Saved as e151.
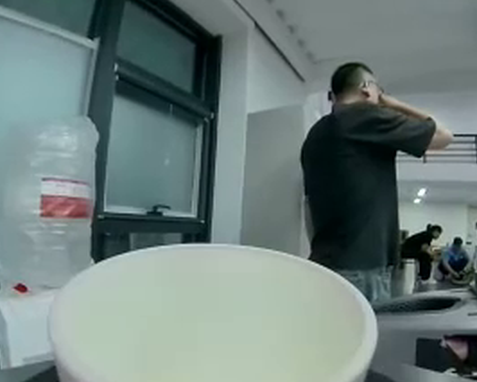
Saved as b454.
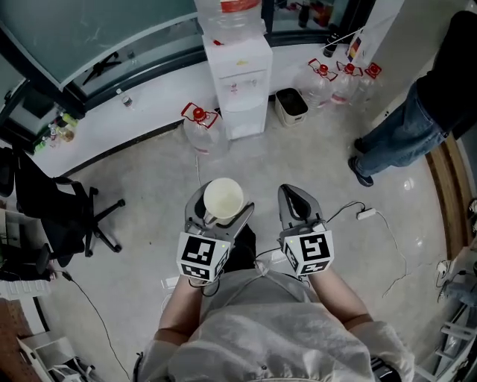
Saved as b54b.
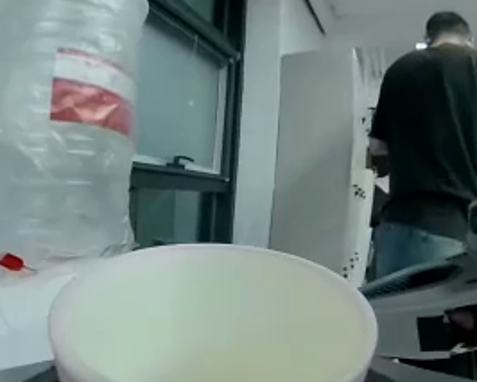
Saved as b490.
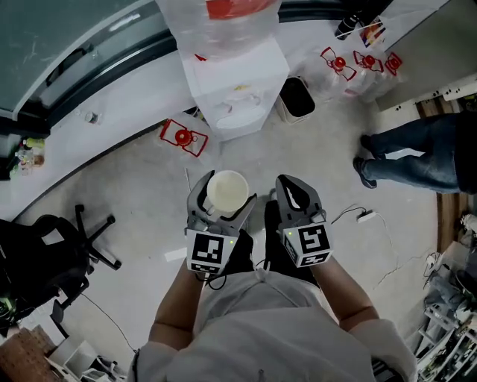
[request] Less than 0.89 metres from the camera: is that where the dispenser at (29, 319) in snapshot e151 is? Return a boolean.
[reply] True
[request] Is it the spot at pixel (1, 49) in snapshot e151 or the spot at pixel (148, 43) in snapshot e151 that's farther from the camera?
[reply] My answer is the spot at pixel (148, 43) in snapshot e151.
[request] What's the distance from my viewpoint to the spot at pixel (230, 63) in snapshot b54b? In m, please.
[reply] The depth is 1.586 metres.
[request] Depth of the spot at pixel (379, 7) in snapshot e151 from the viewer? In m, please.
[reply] I'd say 1.876 metres.
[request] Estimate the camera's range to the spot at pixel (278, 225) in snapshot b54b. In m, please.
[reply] 1.469 metres from the camera.
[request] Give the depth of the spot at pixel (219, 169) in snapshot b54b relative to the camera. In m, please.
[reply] Depth: 1.580 metres.
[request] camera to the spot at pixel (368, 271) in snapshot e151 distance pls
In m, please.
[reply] That's 0.847 metres.
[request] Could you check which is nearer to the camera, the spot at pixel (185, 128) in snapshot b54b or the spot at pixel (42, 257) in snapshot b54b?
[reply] The closer one is the spot at pixel (42, 257) in snapshot b54b.
